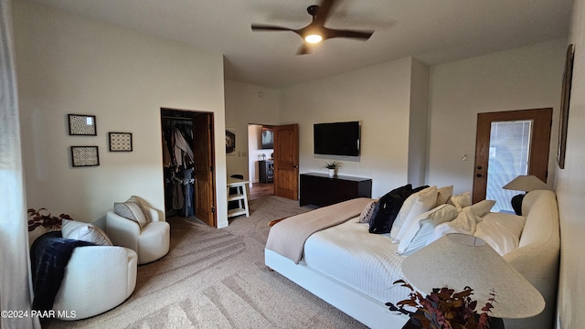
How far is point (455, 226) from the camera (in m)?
1.768
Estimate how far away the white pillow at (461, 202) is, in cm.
252.5
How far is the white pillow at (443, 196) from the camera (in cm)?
241.7
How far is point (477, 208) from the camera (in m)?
2.367
